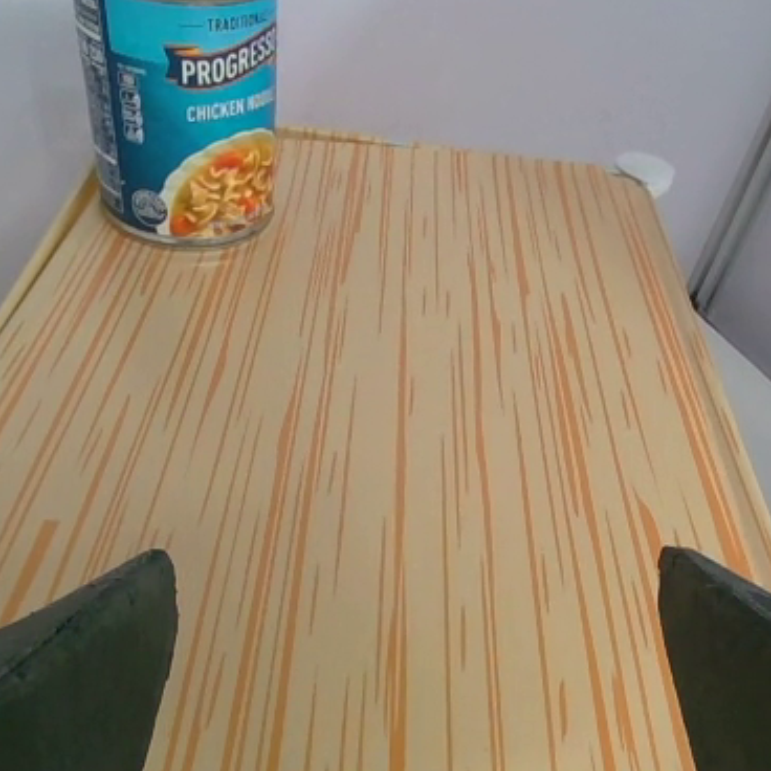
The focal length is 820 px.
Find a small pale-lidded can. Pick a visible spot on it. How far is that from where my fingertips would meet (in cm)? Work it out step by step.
Where the fingertips would meet: pixel (414, 570), depth ≈ 14.9 cm
Small pale-lidded can: pixel (177, 38), depth ≈ 32.2 cm
Ahead = object depth − fingertip depth = 32.2 − 14.9 = 17.3 cm
Right of the fingertips ≈ -9.7 cm
Down from the fingertips ≈ -19.0 cm
Straight-line distance = √(ahead² + right² + down²) = √(17.3² + (-9.7)² + (-19.0)²) = 27.5 cm
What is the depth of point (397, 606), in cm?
25.5
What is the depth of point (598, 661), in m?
0.248
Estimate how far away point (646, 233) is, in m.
0.435
